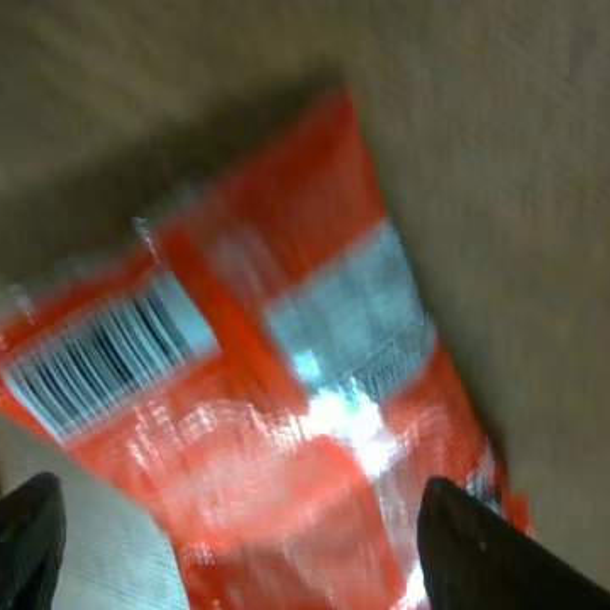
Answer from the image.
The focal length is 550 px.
Sweeping the white barcode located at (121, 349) closer to the red pouch: fingers go on which side of the white barcode, left or right, in the camera view?
left
The gripper is over the white barcode and must go to the red pouch. Which way across the image should it move, left or right?
right
